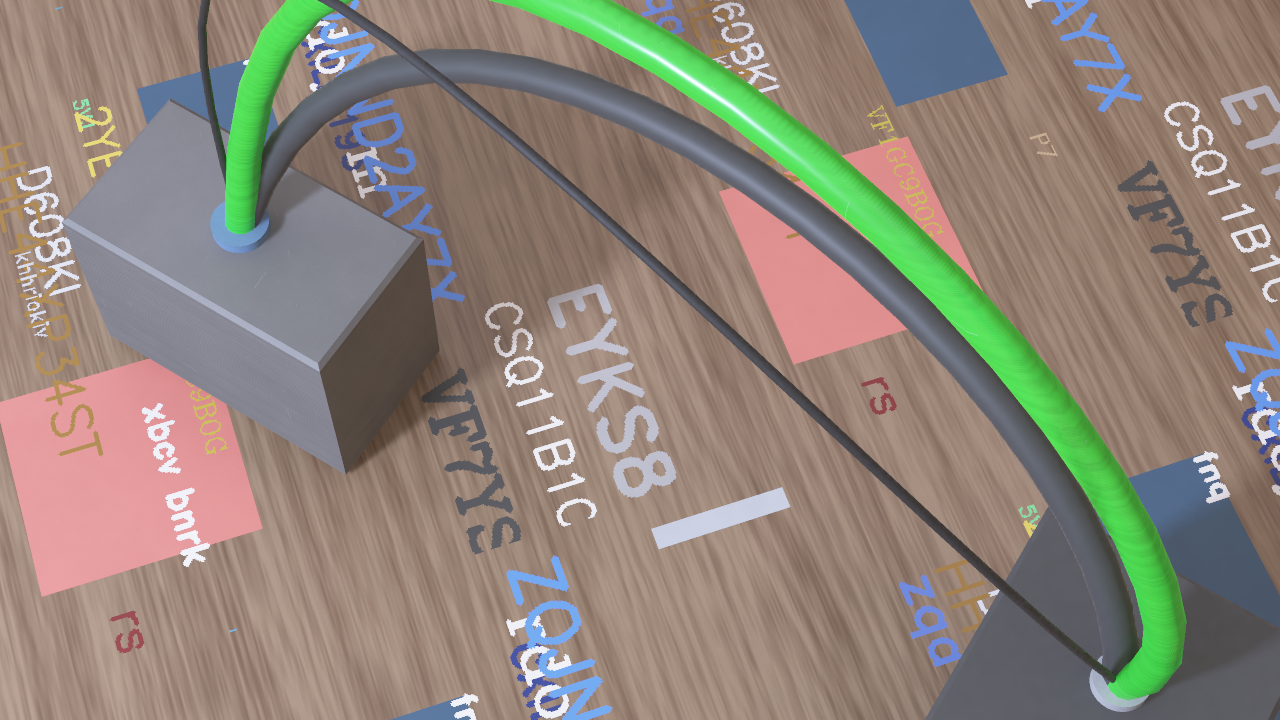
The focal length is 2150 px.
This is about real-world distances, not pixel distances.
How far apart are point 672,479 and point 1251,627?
0.865 feet

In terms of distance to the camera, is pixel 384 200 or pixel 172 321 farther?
pixel 384 200

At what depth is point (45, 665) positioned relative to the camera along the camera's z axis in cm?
87.2

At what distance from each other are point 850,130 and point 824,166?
383 millimetres

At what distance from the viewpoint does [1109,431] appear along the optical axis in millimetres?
928

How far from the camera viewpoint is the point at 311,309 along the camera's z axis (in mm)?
838

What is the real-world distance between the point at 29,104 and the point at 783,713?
450 mm

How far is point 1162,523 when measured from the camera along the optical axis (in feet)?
2.980

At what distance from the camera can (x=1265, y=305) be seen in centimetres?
95.8

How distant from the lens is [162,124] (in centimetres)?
87.7

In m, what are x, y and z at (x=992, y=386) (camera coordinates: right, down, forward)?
(0.112, 0.008, 0.680)

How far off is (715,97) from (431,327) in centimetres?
31.4

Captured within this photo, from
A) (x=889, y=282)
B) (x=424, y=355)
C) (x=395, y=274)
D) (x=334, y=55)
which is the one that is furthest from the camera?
(x=334, y=55)

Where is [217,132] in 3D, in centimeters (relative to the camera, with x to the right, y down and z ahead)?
(-15.9, -8.5, 80.6)

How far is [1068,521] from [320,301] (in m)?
0.311

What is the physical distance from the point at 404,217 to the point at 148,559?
0.194 metres

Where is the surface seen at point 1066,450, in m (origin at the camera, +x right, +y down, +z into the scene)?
(0.126, 0.027, 0.636)

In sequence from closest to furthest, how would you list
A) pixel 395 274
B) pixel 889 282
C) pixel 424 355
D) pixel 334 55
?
1. pixel 889 282
2. pixel 395 274
3. pixel 424 355
4. pixel 334 55

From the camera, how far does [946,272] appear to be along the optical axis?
2.042 feet

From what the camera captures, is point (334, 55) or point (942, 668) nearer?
point (942, 668)

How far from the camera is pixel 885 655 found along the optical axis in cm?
87.9

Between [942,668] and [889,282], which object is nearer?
[889,282]

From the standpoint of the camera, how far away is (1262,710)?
2.403ft
